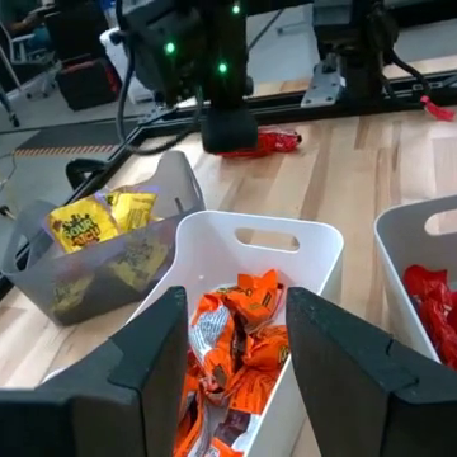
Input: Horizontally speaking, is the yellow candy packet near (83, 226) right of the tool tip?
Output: No.
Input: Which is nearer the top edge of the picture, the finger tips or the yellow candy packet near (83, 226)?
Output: The yellow candy packet near (83, 226).
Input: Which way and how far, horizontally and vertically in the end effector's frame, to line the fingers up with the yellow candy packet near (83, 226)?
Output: Left: 13.1 cm and down: 8.2 cm.
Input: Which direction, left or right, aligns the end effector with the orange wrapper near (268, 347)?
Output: Right.
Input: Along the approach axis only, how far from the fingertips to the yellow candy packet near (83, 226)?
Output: Approx. 29.9 cm.
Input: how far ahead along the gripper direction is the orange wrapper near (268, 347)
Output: Approx. 14.0 cm.
